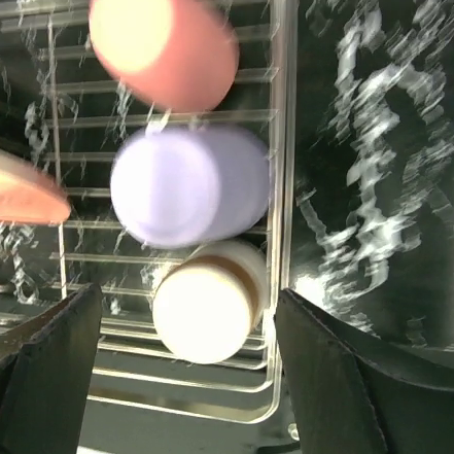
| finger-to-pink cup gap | 145 millimeters |
